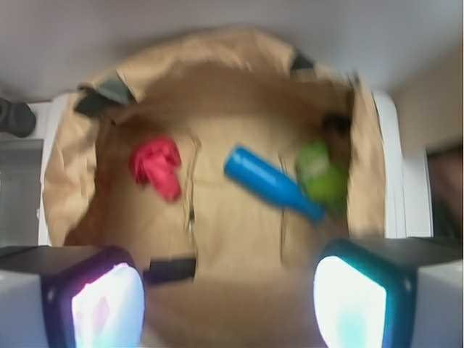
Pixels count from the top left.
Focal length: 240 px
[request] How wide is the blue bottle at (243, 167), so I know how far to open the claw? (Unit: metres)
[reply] 0.034m
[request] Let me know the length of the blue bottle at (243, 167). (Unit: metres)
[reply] 0.121m
